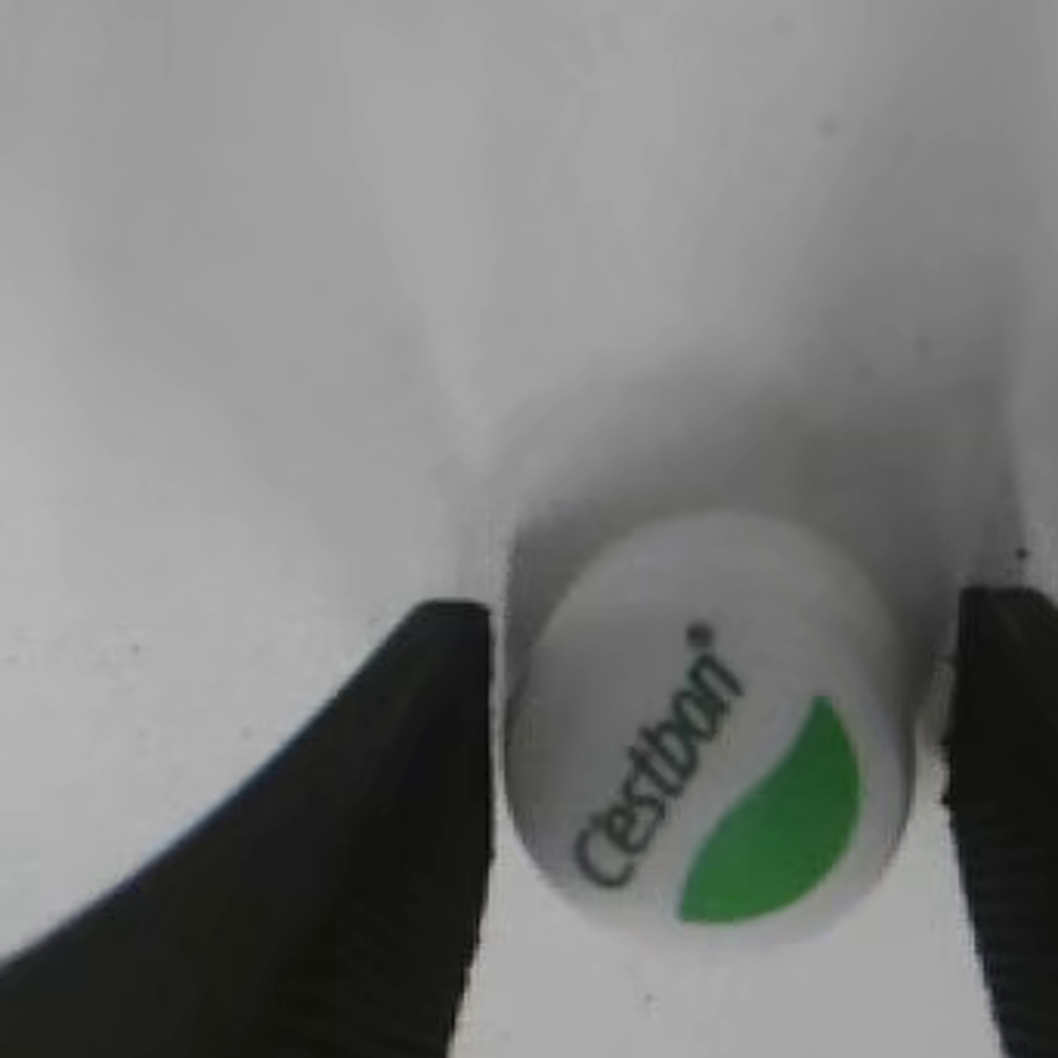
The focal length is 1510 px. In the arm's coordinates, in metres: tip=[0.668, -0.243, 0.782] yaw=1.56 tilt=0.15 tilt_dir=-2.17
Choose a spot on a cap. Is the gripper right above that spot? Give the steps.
Cap: at (706, 768)
Spot straight below the gripper: (727, 709)
Error right in the picture ≈ 0.000 m
Error up in the picture ≈ 0.004 m
Picture right, in the arm's axes = (cos(yaw), sin(yaw)) = (cos(1.56), sin(1.56)) = (0.011, 1.000)
Picture up, in the arm's axes = (-sin(yaw), cos(yaw)) = (-1.000, 0.011)
Move = error right × picture right + error up × picture up = 0.000 × (0.011, 1.000) + 0.004 × (-1.000, 0.011) = (-0.004, 0.000) m
New position = tip + move = (0.668, -0.243) + (-0.004, 0.000) = (0.664, -0.243) m
Distance to move = √((-0.004)² + 0.000²) = 0.004 m
Lined up (within 0.02 m)? 0.004 < 0.02, so yes
